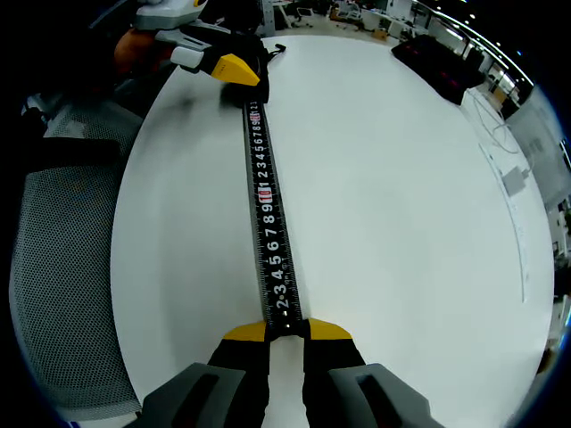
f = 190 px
The width across the black tape measure works out to 2.2 cm.
In camera coordinates, the black tape measure has a depth of 11.7 cm.
